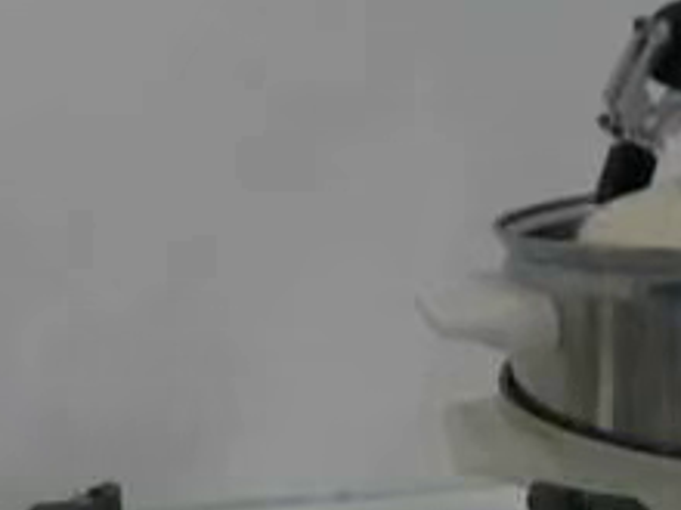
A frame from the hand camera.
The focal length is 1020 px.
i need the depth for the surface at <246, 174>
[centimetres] ~70.2 centimetres
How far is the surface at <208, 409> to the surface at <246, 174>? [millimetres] ~171 millimetres
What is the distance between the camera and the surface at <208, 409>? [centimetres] ~72.6 centimetres
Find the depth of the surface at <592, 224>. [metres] ~0.451 metres
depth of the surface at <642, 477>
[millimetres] ~361 millimetres
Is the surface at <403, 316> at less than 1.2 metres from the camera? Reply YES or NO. YES
